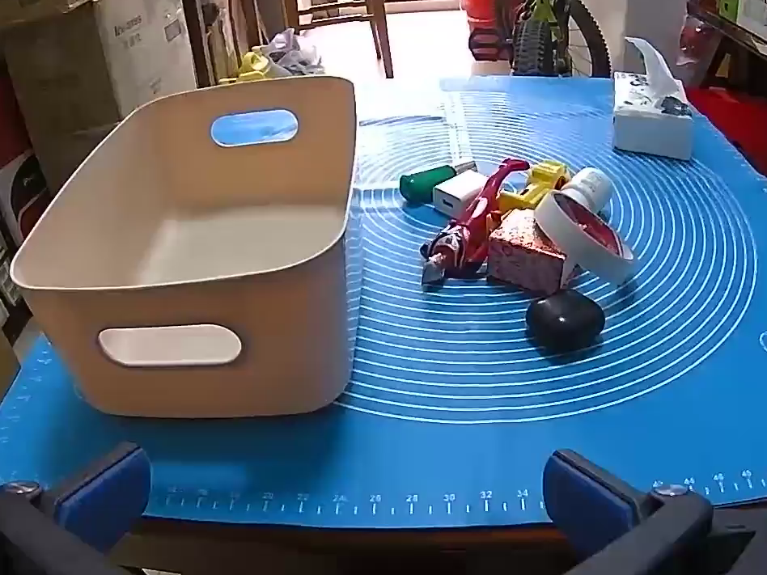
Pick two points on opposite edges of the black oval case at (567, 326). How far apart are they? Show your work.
Actual size ~ 4.0 cm
Opposite edges: (556, 292), (575, 351)
Size in the image = sqrt((575 - 556)**2 + (351 - 292)**2) = 62 px
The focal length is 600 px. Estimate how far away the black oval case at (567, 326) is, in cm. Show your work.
Depth = focal length * actual size / size in the image = 600 * 4.0 / 62 = 38.7 cm
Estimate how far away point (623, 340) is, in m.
0.373
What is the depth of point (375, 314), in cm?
42.1
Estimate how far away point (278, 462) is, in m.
0.329
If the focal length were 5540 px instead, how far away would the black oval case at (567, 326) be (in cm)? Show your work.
Depth = focal length * actual size / size in the image = 5540 * 4.0 / 62 = 357.4 cm
